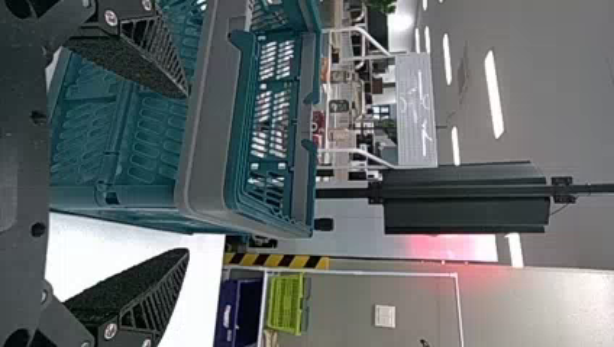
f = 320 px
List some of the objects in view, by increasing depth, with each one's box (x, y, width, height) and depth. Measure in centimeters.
teal plastic basket: [51, 0, 266, 233]; 31.1 cm
white perforated panel: [395, 53, 42, 115]; 168.3 cm
lime green plastic crate: [266, 273, 38, 62]; 185.5 cm
dark blue plastic bin: [214, 279, 50, 68]; 188.2 cm

